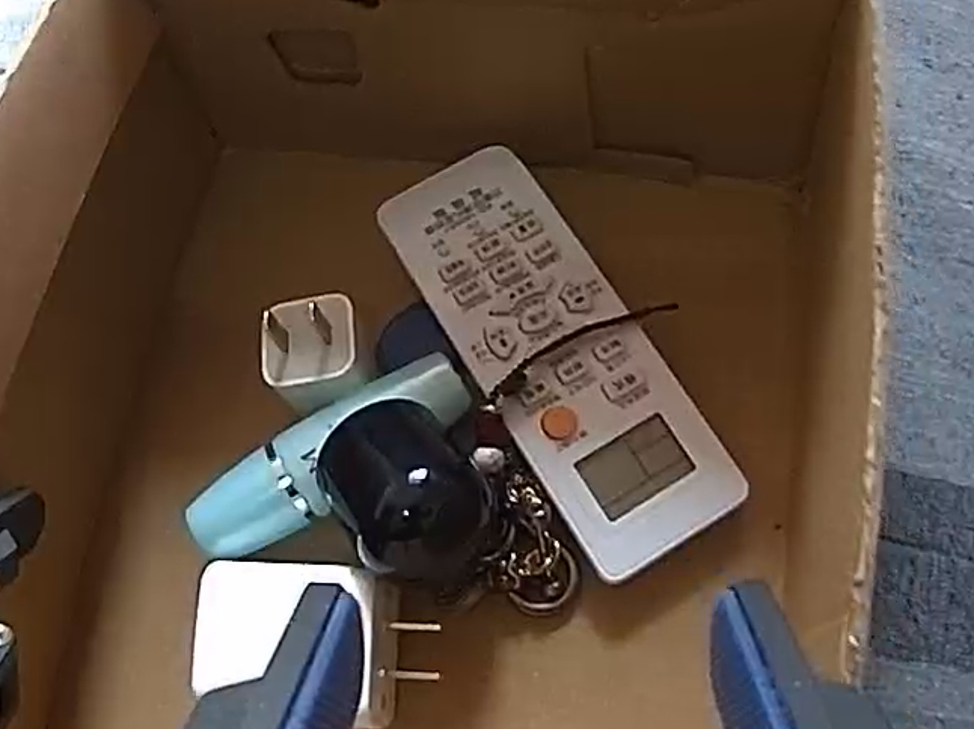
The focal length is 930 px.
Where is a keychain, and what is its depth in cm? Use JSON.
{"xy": [537, 552], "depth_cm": 24.5}
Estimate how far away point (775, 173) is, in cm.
28.7
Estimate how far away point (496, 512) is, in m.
0.24
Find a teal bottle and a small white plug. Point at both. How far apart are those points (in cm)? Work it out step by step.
Teal bottle: at (251, 494), depth ≈ 24.4 cm
Small white plug: at (311, 348), depth ≈ 25.4 cm
Gap across the image ≈ 4.3 cm
Depth gap = 25.4 - 24.4 = 1.0 cm
Straight-line distance = sqrt(gap across the image^2 + depth gap^2) = sqrt(4.3^2 + 1.0^2) = 4.4 cm
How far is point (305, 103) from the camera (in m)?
0.29
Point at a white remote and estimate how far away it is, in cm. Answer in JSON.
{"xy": [560, 363], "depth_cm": 25.4}
